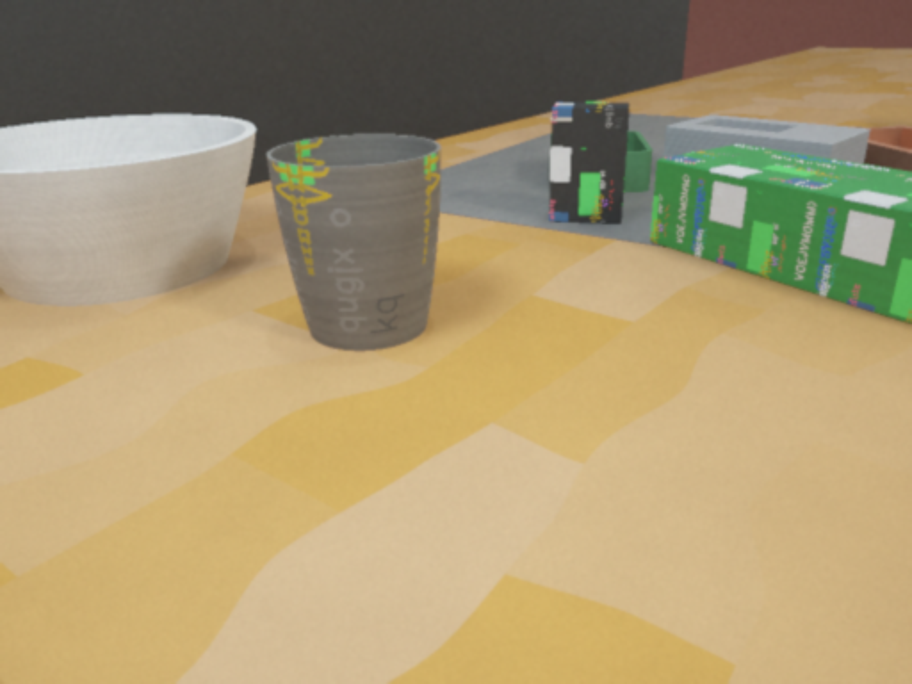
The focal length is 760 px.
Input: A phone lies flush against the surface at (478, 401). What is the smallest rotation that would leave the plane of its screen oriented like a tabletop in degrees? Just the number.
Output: 0
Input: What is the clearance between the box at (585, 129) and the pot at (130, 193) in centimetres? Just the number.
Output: 13.6
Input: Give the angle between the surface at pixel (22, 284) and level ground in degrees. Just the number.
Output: 68
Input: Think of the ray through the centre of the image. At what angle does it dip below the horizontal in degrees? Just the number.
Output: 25
